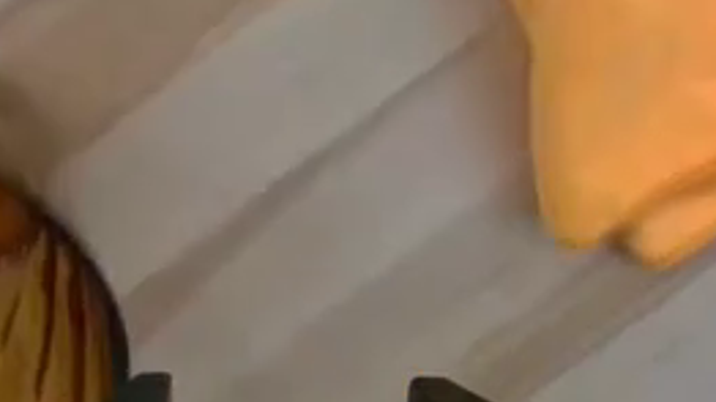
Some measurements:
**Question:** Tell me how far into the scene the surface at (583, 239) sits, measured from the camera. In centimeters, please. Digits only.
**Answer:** 28.5

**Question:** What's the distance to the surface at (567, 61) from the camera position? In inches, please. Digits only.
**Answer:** 9.8

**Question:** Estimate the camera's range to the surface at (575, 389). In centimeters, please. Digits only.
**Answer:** 33.3

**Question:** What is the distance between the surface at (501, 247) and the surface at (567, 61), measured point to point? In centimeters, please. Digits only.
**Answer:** 7.4

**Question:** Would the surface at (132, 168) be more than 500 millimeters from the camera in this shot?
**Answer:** No

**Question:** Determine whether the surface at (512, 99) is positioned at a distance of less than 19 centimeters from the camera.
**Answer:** No

